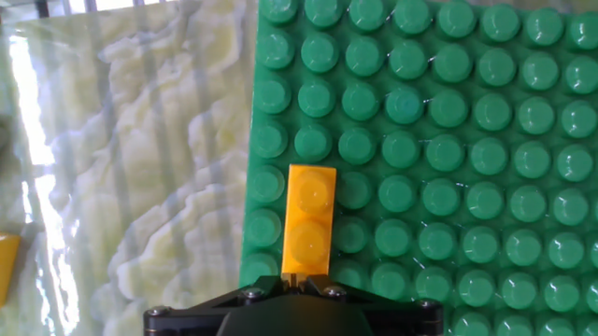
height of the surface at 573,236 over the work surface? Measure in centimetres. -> Its height is 6.6 cm.
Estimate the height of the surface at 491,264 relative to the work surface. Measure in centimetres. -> It's 6.2 cm up.
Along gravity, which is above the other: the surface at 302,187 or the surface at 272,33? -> The surface at 302,187 is higher.
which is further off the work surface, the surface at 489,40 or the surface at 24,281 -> The surface at 489,40 is higher.
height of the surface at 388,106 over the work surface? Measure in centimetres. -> It's 6.5 cm up.
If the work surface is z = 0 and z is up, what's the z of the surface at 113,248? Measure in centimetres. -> Its height is 0.0 cm.
